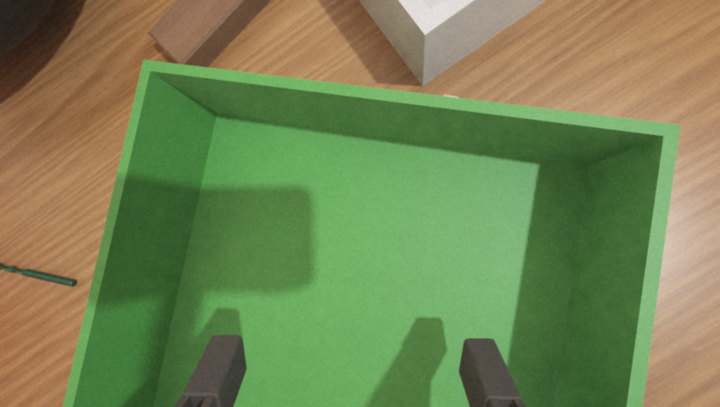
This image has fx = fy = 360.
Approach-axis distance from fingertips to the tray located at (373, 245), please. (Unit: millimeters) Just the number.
43
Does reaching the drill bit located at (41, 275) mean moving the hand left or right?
left
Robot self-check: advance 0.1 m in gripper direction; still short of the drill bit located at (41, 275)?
No.
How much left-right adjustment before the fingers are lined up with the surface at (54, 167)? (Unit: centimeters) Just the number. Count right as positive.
-14.8
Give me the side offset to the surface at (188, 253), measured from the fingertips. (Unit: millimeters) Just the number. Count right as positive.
-73
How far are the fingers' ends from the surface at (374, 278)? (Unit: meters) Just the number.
0.038
